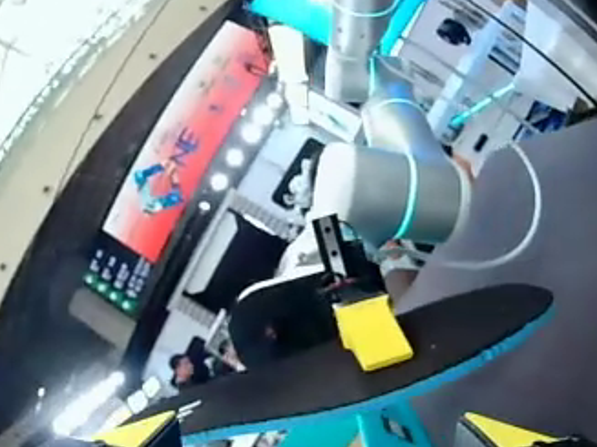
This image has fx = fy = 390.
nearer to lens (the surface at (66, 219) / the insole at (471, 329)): The insole at (471, 329)
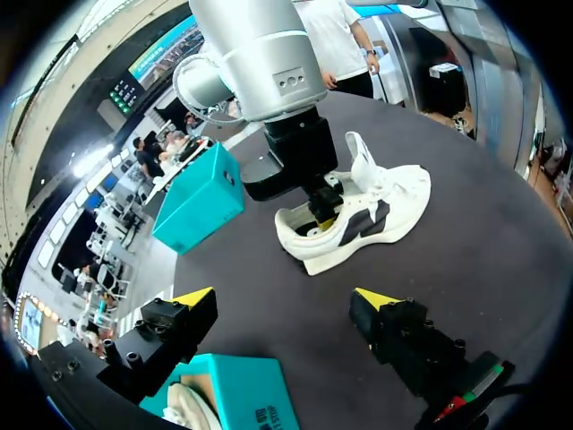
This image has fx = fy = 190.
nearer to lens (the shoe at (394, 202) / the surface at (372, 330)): The surface at (372, 330)
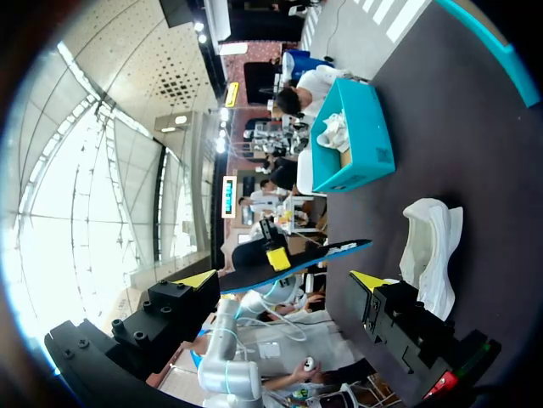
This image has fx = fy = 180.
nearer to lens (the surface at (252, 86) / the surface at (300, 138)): The surface at (300, 138)
